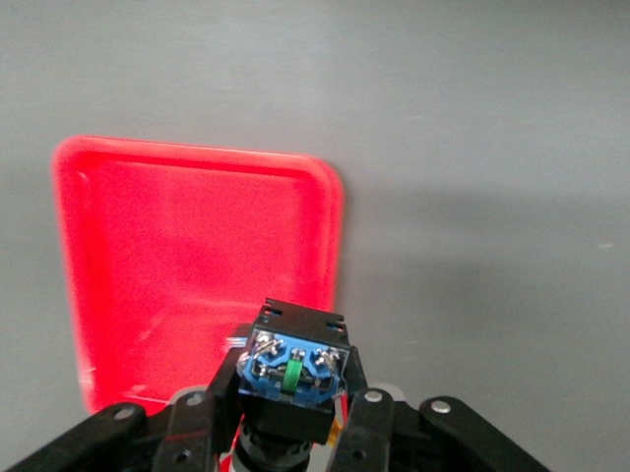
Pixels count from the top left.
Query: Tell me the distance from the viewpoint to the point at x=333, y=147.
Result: around 34cm
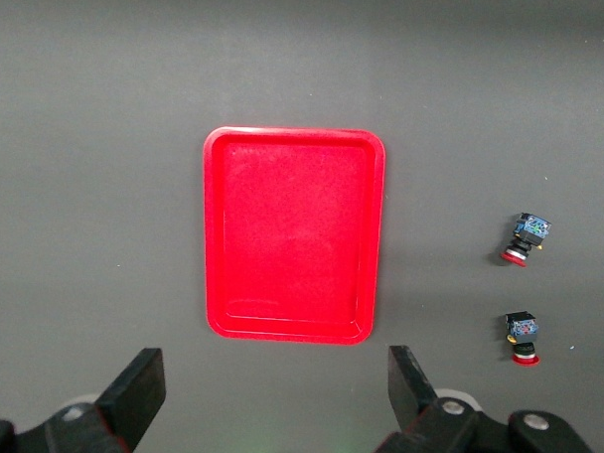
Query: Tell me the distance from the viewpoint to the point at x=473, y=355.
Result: around 63cm
